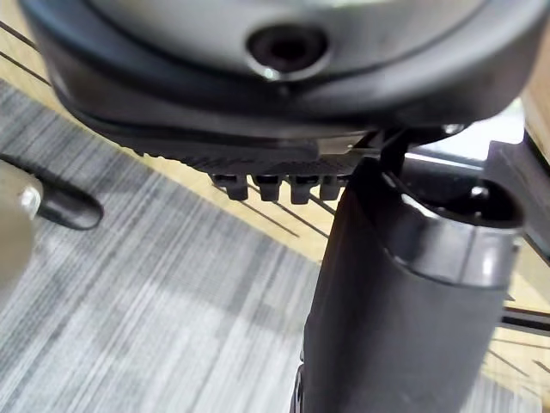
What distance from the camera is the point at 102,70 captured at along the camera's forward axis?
4.3cm

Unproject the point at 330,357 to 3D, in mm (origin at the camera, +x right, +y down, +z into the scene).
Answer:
(11, 34, 63)

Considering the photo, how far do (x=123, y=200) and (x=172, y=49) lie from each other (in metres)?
0.612

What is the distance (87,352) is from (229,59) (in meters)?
0.684

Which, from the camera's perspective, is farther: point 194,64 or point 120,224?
point 120,224

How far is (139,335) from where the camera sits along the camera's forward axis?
1.846 feet

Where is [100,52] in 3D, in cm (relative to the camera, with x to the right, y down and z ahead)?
(-3.0, -2.8, 4.1)

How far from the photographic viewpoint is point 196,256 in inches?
24.58

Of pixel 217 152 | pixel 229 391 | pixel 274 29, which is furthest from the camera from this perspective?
pixel 229 391

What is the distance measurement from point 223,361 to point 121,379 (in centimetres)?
22.2

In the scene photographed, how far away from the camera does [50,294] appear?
0.492 m

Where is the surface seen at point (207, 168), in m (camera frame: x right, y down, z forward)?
(-0.026, -0.017, 0.084)

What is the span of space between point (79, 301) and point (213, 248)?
0.283 meters

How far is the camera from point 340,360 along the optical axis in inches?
2.38

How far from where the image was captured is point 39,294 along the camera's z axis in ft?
1.591

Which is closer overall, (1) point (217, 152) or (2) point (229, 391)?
(1) point (217, 152)

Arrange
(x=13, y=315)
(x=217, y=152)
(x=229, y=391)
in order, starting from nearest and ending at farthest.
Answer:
(x=217, y=152) < (x=13, y=315) < (x=229, y=391)

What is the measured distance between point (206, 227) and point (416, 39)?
0.638m

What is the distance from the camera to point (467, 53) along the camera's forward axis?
0.133ft

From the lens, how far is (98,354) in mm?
526

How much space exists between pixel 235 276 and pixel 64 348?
36.4cm

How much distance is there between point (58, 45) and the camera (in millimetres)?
41

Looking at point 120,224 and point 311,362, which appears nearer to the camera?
point 311,362
